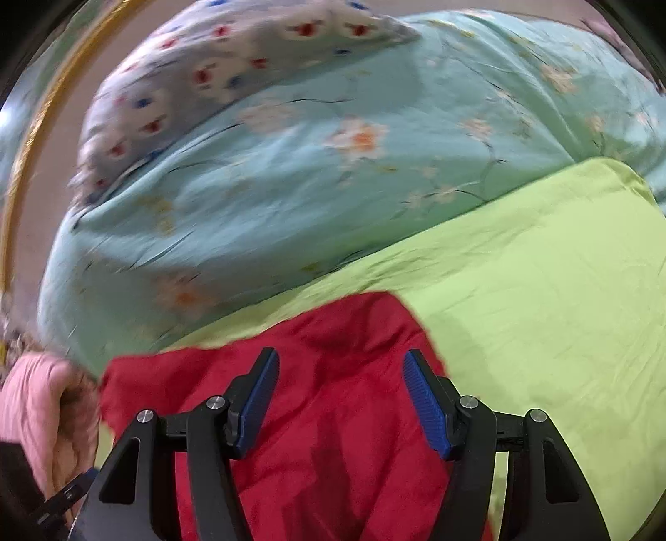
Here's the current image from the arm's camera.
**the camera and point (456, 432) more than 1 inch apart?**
yes

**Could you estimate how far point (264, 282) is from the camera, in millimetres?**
337 millimetres

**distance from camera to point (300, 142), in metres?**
0.264 metres

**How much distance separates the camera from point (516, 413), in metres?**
0.148 metres

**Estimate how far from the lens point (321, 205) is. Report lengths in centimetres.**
28.7 centimetres

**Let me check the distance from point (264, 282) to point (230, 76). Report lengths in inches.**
11.2 inches

